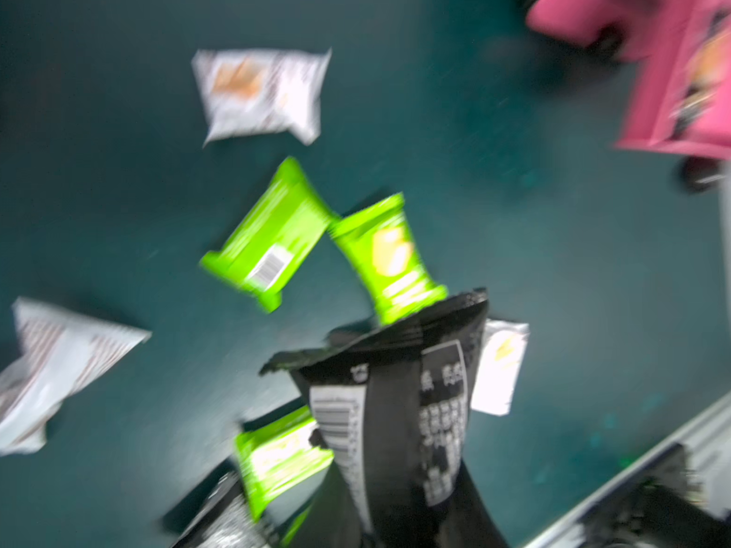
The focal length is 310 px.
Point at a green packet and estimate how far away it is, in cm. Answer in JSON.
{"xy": [269, 246], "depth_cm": 19.8}
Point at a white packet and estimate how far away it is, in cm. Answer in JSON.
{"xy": [259, 86], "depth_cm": 18.9}
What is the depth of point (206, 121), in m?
0.194
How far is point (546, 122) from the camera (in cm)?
30.7
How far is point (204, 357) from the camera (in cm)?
19.8
